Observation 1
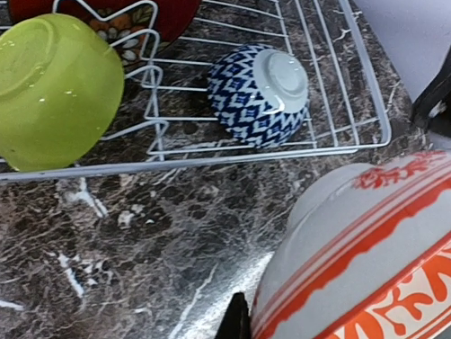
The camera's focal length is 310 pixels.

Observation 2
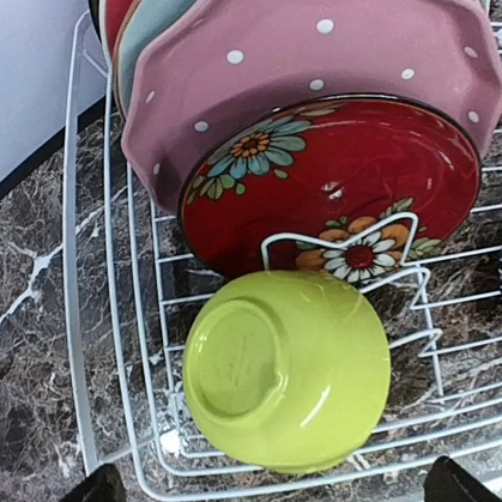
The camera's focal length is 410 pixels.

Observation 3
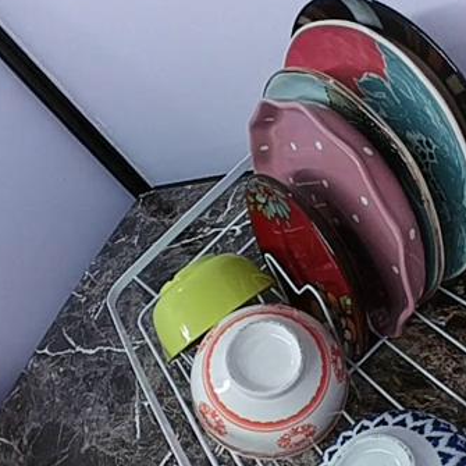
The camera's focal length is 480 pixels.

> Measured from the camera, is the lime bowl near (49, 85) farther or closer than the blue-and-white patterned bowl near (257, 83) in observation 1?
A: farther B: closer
B
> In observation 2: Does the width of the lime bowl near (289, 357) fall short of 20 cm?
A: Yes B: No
A
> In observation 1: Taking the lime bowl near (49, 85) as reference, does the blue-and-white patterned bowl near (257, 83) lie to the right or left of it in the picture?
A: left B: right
B
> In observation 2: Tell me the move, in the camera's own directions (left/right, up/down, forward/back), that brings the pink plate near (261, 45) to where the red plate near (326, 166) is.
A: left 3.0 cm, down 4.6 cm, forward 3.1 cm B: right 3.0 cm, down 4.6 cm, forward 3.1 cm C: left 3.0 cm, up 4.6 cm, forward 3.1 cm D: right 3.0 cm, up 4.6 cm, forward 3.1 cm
B
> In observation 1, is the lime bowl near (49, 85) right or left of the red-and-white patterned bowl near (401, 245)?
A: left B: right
A
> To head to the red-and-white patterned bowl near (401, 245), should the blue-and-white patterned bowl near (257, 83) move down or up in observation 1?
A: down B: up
A
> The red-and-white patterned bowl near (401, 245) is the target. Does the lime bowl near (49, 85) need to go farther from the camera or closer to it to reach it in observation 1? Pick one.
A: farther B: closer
B
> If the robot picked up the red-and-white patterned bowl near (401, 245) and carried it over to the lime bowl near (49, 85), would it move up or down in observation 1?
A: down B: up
B
